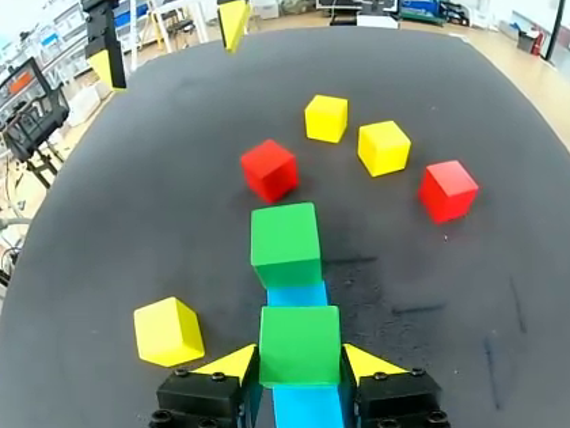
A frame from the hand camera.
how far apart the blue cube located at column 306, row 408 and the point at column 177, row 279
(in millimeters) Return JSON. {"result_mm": 126}
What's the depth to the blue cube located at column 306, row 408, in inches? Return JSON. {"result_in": 4}
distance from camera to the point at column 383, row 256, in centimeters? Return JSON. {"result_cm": 18}
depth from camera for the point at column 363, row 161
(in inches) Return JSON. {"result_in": 9}
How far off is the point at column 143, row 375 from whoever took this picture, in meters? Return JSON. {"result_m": 0.15}
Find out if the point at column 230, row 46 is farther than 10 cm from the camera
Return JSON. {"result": true}
